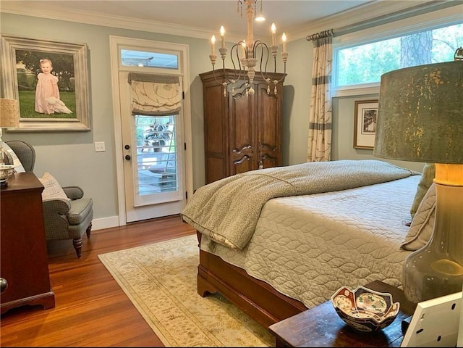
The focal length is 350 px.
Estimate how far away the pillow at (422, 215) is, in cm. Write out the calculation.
Endpoints: (434, 184), (402, 249)
Physical span ≈ 28.6 cm
Span in pixels = √((434 - 402)² + (249 - 184)²) = 72 px
Depth = focal length × physical span / span in pixels = 350 × 28.6 / 72 = 139.0 cm
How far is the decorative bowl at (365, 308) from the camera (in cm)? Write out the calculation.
Endpoints: (330, 297), (397, 315)
Physical span ≈ 22.6 cm
Span in pixels = √((397 - 330)² + (315 - 297)²) = 69 px
Depth = focal length × physical span / span in pixels = 350 × 22.6 / 69 = 114.6 cm
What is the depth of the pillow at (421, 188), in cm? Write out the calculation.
Endpoints: (430, 163), (411, 219)
Physical span ≈ 29.5 cm
Span in pixels = √((430 - 411)² + (219 - 163)²) = 59 px
Depth = focal length × physical span / span in pixels = 350 × 29.5 / 59 = 175.0 cm
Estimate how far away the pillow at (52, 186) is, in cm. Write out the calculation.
Endpoints: (45, 172), (65, 200)
Physical span ≈ 33.7 cm
Span in pixels = √((65 - 45)² + (200 - 172)²) = 34 px
Depth = focal length × physical span / span in pixels = 350 × 33.7 / 34 = 346.9 cm
